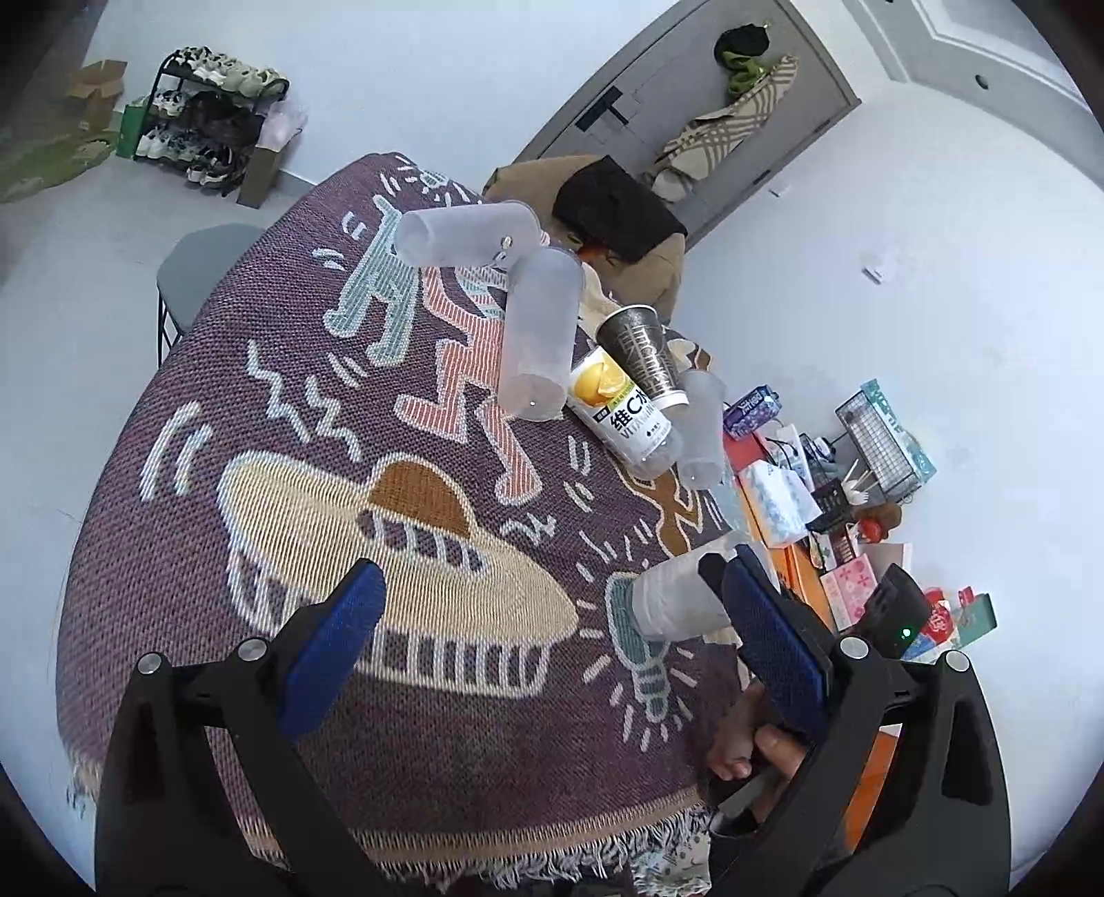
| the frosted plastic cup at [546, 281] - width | 6 centimetres |
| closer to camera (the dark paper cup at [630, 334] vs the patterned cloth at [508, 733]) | the patterned cloth |
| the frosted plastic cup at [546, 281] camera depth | 40 centimetres |
